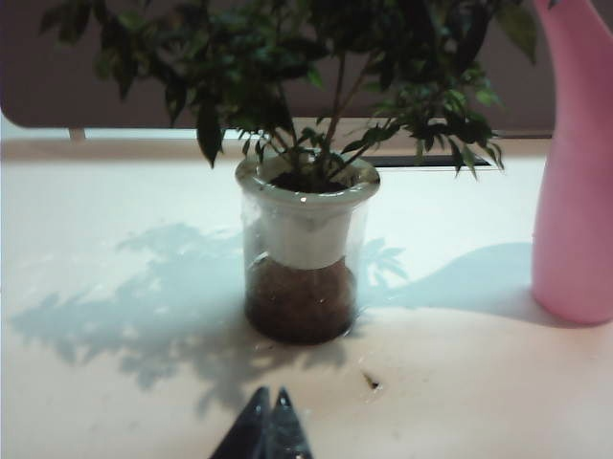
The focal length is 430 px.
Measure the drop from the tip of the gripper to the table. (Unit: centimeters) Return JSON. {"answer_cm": 18.5}
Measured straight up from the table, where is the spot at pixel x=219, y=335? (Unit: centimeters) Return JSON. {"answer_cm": 0.0}
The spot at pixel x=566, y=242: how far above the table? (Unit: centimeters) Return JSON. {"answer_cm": 8.0}
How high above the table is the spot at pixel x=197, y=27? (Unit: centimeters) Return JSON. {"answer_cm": 23.6}
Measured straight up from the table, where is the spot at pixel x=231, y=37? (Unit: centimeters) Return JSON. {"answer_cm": 23.2}
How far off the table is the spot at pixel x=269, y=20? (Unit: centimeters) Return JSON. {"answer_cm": 24.1}
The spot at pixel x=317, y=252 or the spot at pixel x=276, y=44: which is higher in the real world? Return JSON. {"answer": "spot at pixel x=276, y=44"}
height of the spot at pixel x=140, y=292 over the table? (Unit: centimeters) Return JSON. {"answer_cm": 0.0}
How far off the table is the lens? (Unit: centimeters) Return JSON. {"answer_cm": 26.7}
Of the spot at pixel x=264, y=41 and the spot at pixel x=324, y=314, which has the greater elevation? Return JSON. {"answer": "spot at pixel x=264, y=41"}
